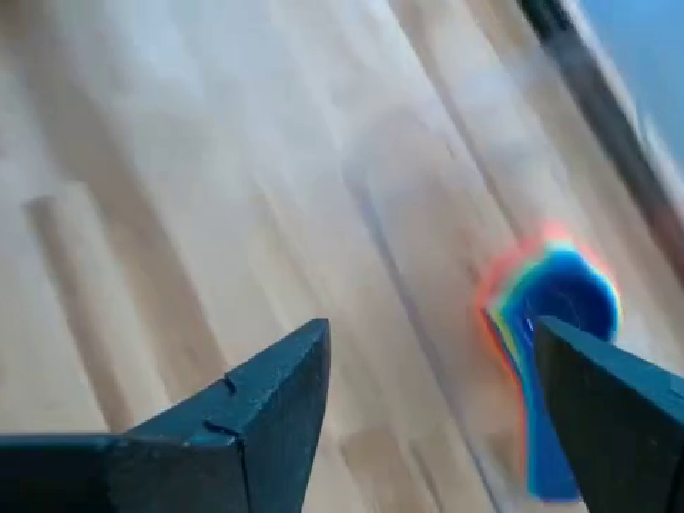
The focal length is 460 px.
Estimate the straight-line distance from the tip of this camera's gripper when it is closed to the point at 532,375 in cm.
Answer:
15.5

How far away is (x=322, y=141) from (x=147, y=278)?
15.7cm

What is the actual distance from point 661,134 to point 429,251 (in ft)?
0.63

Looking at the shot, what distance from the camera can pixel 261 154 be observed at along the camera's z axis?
34.7 centimetres

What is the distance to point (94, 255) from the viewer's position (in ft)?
1.13

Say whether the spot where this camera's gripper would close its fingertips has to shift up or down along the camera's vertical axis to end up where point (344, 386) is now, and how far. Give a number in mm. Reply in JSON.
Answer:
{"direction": "down", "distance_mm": 70}

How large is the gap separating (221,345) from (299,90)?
19.4cm

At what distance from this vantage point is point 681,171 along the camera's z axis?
1.017 ft

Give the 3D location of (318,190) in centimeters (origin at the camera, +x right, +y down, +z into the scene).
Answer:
(-1.6, -4.8, 33.9)

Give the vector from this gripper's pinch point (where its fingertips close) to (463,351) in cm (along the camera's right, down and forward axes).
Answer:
(6.2, 4.6, 20.6)

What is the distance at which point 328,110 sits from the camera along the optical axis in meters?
0.35

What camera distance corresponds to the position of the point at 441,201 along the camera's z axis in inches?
13.00

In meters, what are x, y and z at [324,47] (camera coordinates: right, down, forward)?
(-0.013, -0.159, 0.356)

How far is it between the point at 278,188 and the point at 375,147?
0.08 m

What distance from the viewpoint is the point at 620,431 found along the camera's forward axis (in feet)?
0.22

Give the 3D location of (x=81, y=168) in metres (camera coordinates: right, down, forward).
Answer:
(-0.187, -0.063, 0.356)

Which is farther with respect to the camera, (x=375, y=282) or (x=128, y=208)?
(x=128, y=208)

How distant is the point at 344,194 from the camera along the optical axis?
0.34m

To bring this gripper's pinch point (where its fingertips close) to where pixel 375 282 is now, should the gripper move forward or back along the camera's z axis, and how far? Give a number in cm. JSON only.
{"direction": "forward", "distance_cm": 21.8}

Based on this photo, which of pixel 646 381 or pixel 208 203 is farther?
pixel 208 203

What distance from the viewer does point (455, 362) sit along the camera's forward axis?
1.024ft

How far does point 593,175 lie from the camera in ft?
1.06

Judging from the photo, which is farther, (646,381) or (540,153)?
(540,153)

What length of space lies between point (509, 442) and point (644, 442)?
10.52 inches

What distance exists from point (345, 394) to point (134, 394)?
142mm
